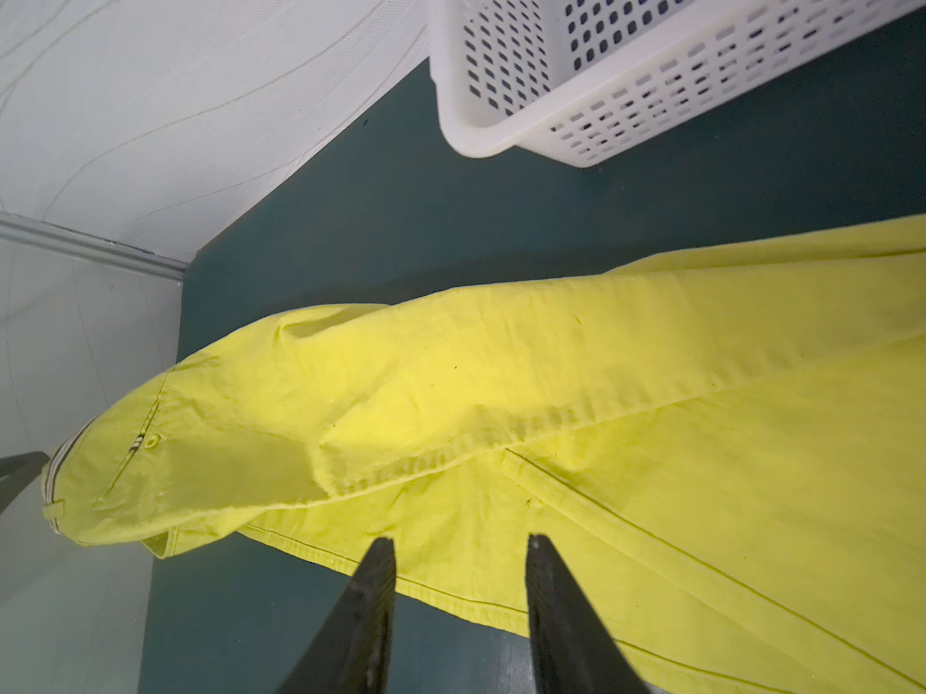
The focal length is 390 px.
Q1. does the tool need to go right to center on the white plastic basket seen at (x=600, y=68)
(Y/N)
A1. Y

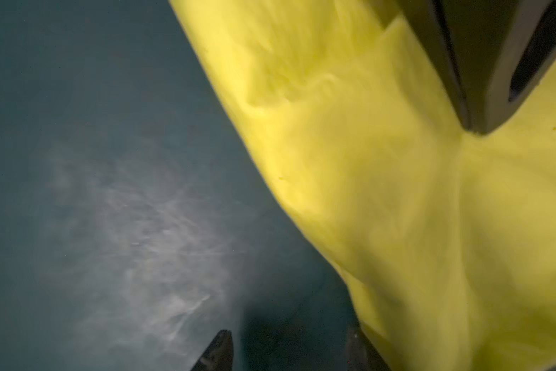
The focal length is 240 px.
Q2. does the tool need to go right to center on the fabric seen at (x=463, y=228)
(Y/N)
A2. Y

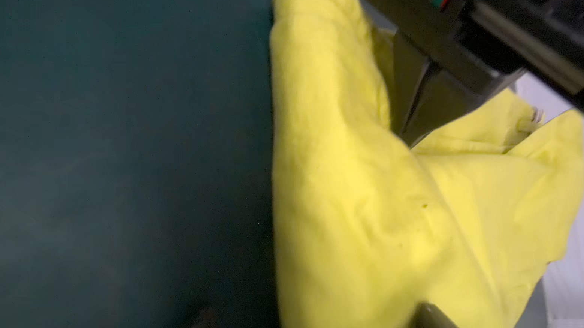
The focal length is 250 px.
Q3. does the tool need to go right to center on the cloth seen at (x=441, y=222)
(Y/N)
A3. Y

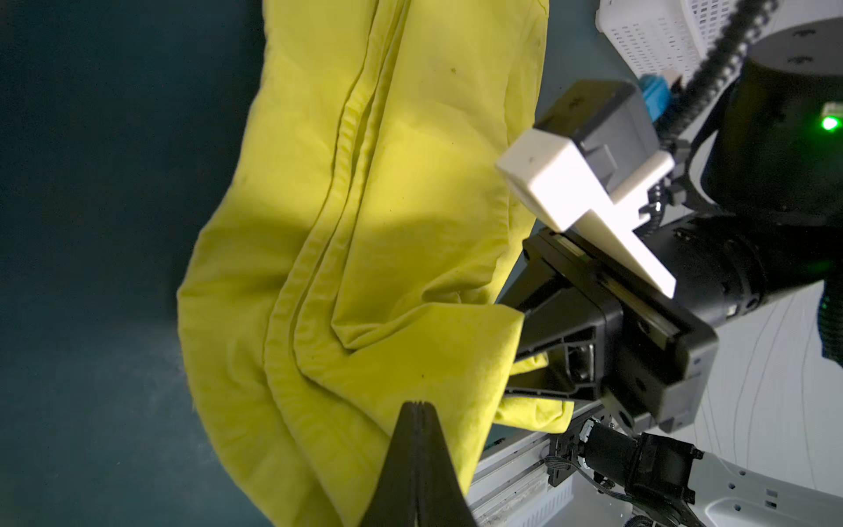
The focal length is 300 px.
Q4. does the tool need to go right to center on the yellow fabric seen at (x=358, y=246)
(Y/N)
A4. N

